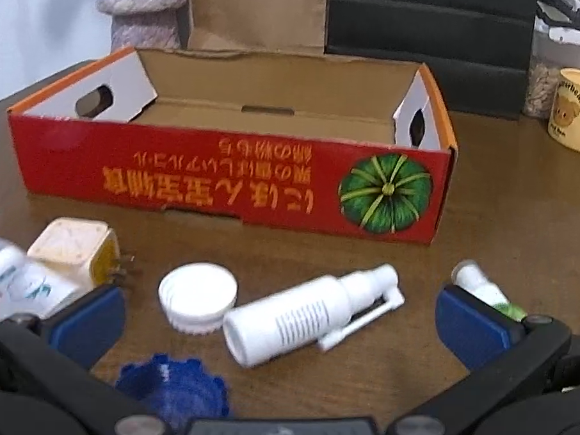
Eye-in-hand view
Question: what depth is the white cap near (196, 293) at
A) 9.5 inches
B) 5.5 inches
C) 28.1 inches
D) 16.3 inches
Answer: A

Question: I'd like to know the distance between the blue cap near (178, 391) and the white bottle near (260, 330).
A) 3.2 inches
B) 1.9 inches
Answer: B

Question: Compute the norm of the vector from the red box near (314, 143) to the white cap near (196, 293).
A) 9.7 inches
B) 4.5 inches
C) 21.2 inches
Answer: B

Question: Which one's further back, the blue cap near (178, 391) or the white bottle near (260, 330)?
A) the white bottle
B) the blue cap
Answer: A

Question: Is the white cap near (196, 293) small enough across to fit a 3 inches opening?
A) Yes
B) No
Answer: A

